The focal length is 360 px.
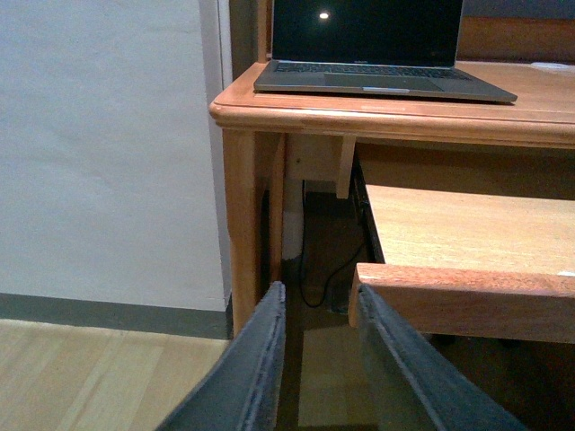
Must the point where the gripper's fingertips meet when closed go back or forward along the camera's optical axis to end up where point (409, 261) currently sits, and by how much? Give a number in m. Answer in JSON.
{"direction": "forward", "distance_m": 0.175}

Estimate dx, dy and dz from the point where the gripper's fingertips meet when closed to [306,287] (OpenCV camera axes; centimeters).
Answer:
(5.5, 19.8, 107.3)

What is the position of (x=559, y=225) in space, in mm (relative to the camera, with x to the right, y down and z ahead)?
(257, 5, 335)

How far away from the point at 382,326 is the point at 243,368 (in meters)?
0.033

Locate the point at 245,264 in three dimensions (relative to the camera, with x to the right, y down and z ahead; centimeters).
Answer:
(-5.6, 5.9, 48.3)

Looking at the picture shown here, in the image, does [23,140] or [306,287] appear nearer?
[23,140]

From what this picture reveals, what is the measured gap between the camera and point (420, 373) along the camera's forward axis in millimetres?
67

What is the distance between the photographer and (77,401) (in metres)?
0.830

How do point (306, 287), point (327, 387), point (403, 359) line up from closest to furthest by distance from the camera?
point (403, 359)
point (327, 387)
point (306, 287)

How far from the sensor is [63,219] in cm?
81.5

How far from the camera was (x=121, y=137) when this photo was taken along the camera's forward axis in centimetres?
70.6

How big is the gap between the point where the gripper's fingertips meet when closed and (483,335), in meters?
0.200

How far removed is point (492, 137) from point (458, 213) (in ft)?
0.283

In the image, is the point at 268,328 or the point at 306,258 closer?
the point at 268,328

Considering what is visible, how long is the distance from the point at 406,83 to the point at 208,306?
732 mm

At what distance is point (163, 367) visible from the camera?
910mm

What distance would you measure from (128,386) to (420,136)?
873mm

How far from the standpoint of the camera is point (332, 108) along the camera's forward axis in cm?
36.3

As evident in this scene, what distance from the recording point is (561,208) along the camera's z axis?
36.3 cm

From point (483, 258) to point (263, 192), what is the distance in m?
0.292

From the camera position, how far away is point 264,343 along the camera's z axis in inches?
2.90

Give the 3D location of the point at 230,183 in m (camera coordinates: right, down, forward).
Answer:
(-0.066, -0.043, 0.419)

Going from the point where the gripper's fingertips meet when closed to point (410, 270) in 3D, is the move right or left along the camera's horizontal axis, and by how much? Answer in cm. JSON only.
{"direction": "right", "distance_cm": 7.4}

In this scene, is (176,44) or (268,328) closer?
(268,328)

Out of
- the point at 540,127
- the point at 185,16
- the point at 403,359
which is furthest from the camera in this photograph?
the point at 185,16

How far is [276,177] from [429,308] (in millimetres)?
656

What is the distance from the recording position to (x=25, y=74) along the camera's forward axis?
2.132 ft
